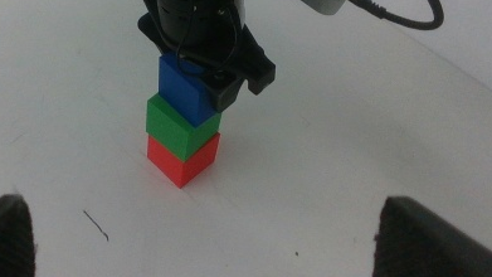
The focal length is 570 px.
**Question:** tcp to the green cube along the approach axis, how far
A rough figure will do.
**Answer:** The fingertips would come level with the green cube after a forward move of 34 cm.

